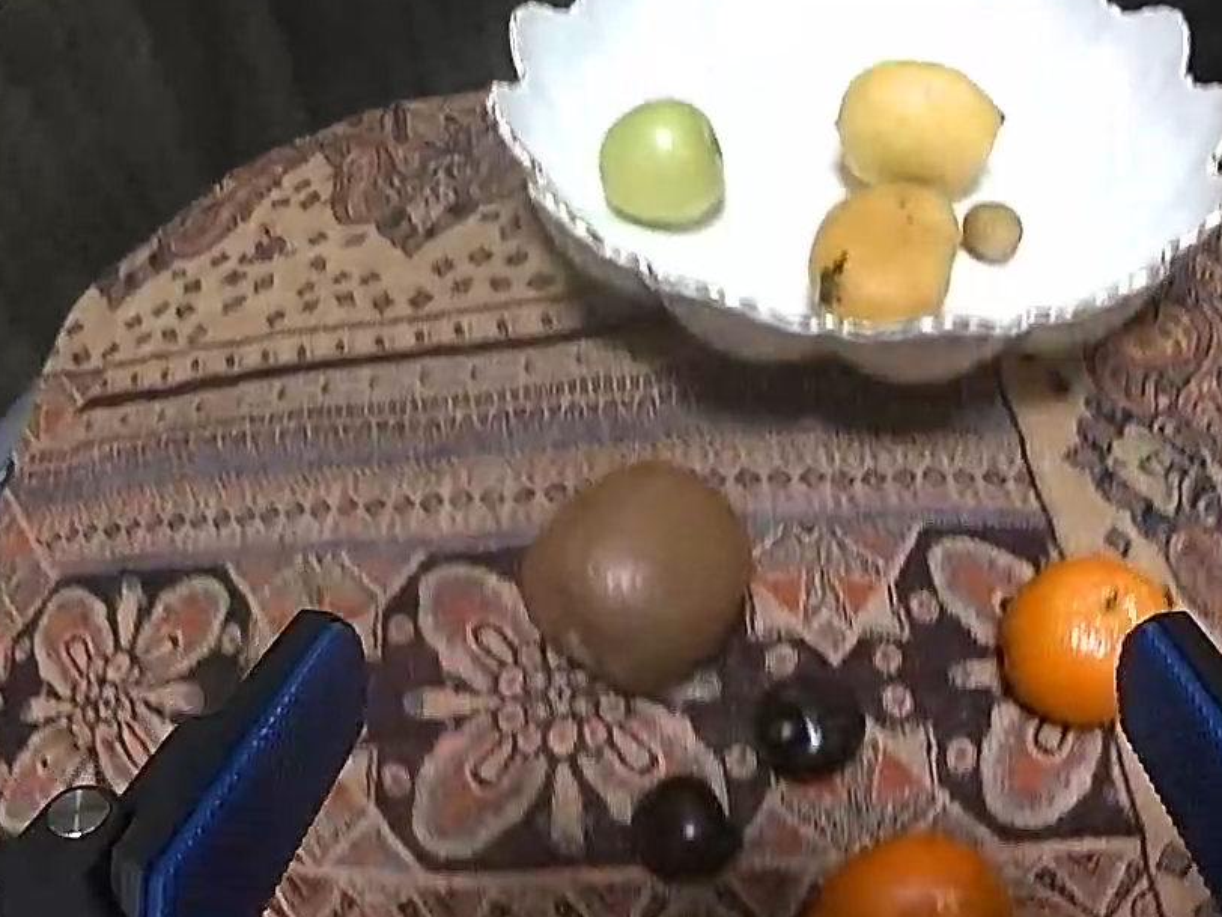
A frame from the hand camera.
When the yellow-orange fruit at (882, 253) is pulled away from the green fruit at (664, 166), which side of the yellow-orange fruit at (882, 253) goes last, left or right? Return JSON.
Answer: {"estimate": "left"}
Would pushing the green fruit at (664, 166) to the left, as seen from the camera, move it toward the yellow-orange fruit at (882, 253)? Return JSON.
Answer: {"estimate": "no"}
